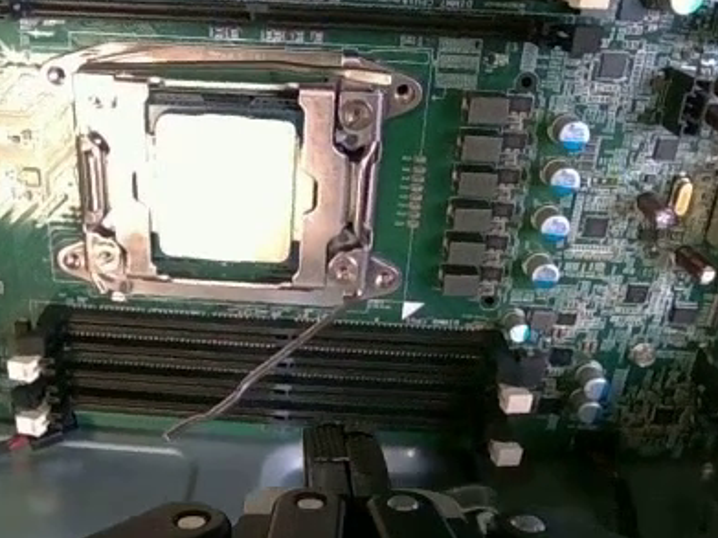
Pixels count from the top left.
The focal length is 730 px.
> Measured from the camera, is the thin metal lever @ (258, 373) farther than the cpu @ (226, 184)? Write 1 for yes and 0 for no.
1
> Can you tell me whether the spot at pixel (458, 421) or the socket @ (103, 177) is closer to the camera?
socket @ (103, 177)
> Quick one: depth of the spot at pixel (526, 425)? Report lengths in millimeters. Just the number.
246
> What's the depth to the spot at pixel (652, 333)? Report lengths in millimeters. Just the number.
232
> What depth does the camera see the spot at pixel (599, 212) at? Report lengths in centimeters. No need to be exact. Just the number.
21
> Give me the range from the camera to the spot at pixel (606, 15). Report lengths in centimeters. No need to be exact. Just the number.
19
